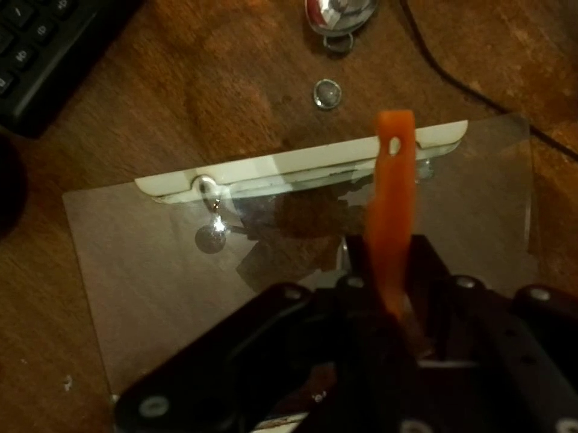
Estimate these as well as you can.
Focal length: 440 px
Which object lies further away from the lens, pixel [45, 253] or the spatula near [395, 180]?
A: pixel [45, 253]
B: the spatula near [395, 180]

A

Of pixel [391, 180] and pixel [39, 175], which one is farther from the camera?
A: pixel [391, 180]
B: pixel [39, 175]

B

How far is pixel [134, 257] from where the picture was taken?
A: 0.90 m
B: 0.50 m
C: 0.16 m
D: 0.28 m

D

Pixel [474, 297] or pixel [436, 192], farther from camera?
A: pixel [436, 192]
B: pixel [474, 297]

A

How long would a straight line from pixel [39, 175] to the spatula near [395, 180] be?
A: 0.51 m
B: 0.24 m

B

